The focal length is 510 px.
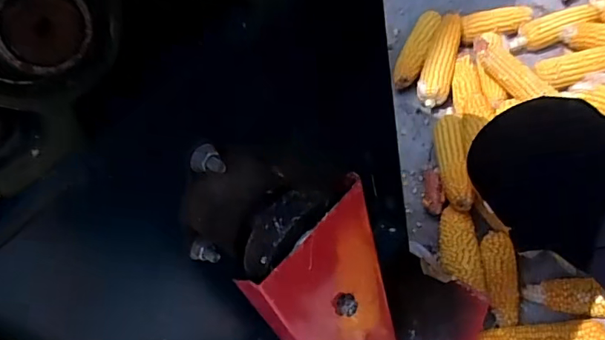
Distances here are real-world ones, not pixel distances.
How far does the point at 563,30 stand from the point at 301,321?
75.6cm

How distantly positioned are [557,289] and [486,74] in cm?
43.5

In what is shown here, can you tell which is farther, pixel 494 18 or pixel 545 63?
pixel 494 18

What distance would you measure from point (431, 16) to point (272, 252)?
2.872ft

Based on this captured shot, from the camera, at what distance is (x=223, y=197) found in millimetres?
322

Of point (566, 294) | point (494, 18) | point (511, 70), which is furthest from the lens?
point (494, 18)

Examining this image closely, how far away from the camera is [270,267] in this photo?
0.959 feet

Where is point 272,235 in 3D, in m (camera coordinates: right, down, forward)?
(-0.015, 0.037, 0.293)

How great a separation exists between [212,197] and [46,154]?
0.372 ft

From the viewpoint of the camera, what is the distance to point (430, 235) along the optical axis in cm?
79.5

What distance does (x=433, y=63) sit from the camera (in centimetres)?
95.1

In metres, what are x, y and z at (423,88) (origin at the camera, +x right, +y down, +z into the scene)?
(0.225, -0.149, 0.934)

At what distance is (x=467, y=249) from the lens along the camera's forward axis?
0.71m

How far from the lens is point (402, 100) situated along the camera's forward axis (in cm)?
99.2

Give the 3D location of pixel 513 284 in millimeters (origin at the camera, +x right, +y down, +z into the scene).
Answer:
(301, 164, 681)

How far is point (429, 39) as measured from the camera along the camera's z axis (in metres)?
1.01

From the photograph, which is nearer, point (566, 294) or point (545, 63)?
point (566, 294)

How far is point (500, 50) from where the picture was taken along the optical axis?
88.2 cm

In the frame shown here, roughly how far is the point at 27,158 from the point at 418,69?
2.818ft

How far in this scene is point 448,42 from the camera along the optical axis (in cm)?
97.5

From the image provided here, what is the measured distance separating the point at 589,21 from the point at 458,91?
31.3 cm

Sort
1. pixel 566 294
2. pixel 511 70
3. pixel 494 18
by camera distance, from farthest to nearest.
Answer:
pixel 494 18 → pixel 511 70 → pixel 566 294
